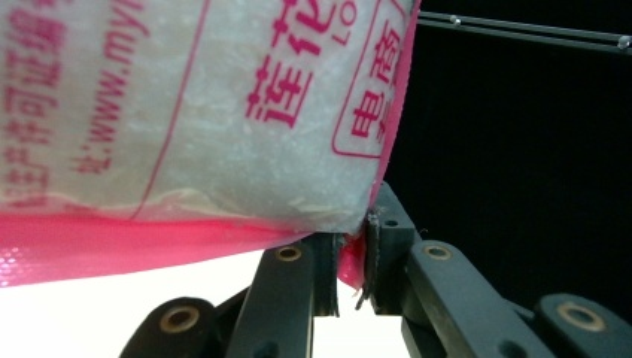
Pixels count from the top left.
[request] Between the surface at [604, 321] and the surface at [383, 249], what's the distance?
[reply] roughly 4.0cm
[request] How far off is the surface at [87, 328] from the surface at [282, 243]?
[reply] roughly 14.1cm
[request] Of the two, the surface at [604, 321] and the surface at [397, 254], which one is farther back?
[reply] the surface at [397, 254]
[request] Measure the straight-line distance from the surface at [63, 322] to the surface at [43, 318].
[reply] roughly 0.9cm
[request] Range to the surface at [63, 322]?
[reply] roughly 15.2cm
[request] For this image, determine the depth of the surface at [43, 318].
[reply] roughly 15.1cm
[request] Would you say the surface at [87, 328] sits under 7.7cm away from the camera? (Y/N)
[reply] N
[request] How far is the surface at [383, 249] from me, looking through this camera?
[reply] roughly 7.8cm
